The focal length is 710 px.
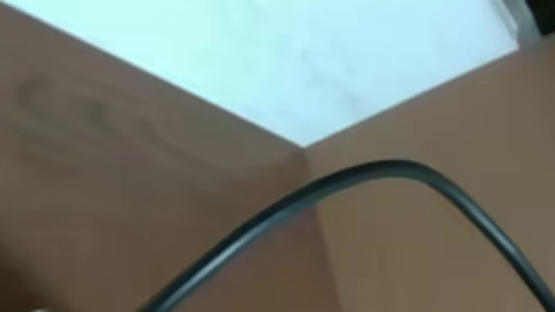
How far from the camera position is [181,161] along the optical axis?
803 mm

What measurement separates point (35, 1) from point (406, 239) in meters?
0.582

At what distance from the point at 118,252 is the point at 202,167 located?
0.696ft

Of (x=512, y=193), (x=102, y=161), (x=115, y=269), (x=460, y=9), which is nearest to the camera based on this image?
(x=115, y=269)

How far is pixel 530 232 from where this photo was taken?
90.5cm

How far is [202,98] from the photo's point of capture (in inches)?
35.46

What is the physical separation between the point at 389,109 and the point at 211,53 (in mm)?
340

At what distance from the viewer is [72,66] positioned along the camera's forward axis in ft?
2.304

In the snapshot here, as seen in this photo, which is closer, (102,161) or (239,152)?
(102,161)

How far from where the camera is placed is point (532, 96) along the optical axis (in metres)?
0.942

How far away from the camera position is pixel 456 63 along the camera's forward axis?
96.7 cm

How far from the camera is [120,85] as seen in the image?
29.89 inches

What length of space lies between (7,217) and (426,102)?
644mm

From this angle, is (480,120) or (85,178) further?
(480,120)

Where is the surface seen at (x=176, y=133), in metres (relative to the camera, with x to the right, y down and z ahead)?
(-0.115, -0.025, 0.817)

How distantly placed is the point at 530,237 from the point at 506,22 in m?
0.277

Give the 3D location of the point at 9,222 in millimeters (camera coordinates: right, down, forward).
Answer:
(-210, 53, 555)

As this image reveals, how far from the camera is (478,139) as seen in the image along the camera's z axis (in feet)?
3.175

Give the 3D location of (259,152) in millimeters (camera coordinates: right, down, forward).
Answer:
(-25, -3, 984)

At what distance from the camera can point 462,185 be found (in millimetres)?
965

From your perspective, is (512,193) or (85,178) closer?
(85,178)

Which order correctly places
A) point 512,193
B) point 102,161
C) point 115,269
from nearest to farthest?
point 115,269, point 102,161, point 512,193

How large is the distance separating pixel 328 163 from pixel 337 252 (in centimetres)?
13.8
